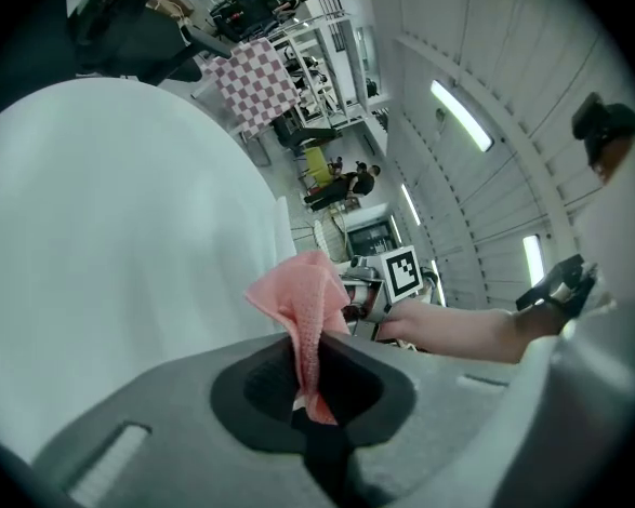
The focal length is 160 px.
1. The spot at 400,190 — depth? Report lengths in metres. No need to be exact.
The estimated depth of the spot at 400,190 from the camera is 3.99 metres.
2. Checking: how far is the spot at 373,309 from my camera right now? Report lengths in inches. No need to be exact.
The depth of the spot at 373,309 is 8 inches.
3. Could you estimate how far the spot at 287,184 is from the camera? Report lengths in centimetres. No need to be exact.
The distance between the lens and the spot at 287,184 is 250 centimetres.
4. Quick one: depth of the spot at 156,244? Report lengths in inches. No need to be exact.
Seen from the camera, the spot at 156,244 lies at a depth of 4 inches.
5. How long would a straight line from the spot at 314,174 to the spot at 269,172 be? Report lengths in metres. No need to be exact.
Between the spot at 314,174 and the spot at 269,172, the distance is 1.39 metres.
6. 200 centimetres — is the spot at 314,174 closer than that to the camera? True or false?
false
